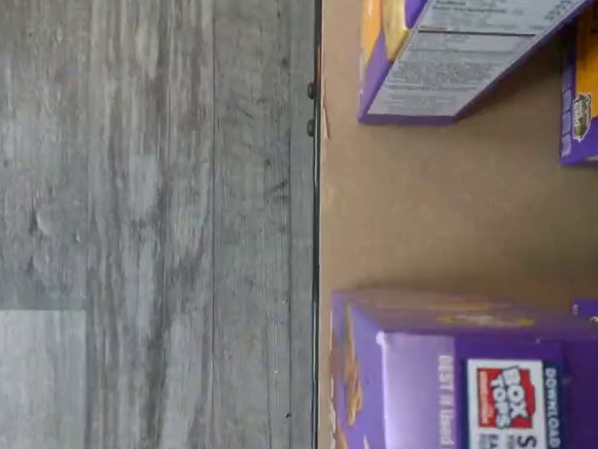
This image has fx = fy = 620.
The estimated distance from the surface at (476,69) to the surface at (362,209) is four inches.
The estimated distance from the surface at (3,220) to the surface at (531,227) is twelve inches.
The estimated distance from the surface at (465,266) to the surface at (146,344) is eight inches.
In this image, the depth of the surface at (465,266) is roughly twelve inches.
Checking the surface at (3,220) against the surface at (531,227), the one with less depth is the surface at (531,227).
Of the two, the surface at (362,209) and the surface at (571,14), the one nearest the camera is the surface at (571,14).
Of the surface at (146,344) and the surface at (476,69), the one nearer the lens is the surface at (476,69).
